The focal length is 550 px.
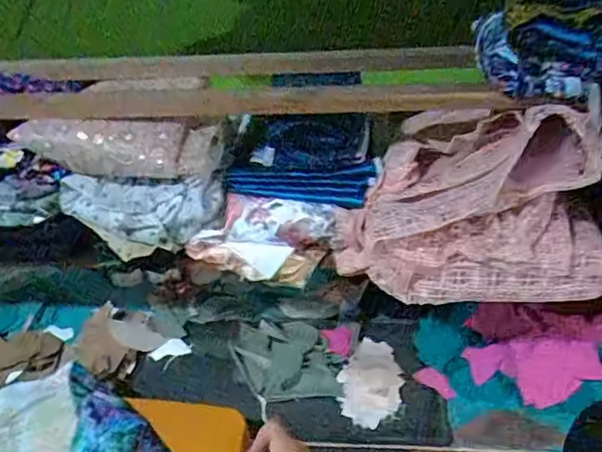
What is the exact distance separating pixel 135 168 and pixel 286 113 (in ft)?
0.650

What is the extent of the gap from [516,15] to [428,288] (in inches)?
12.65

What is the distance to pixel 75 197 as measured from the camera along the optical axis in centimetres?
72.1

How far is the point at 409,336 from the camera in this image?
0.949 metres

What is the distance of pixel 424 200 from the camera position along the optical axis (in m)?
0.677

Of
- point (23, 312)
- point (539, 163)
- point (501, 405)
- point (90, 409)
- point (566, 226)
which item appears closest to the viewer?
point (539, 163)

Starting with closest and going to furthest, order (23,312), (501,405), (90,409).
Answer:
(90,409)
(501,405)
(23,312)

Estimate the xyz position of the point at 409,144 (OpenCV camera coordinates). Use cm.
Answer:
(14.1, -10.6, 71.0)

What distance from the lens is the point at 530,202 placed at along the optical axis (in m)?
0.643

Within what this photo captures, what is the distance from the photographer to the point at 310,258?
0.756 metres

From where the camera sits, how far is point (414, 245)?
0.673m

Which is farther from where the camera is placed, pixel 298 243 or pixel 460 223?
pixel 298 243

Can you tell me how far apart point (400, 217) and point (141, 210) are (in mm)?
331

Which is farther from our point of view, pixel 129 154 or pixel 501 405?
pixel 501 405

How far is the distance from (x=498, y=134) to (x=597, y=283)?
212 mm

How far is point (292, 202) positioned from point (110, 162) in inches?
9.13

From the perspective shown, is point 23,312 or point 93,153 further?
point 23,312

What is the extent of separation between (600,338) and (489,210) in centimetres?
40.6

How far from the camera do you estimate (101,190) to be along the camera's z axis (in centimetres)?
71.0

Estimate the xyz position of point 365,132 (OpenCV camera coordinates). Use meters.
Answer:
(0.081, -0.118, 0.687)

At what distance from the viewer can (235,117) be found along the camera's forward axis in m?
0.701

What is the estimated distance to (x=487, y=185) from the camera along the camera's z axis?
0.648 meters

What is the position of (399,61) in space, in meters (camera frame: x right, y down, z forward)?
(0.142, -0.238, 0.791)
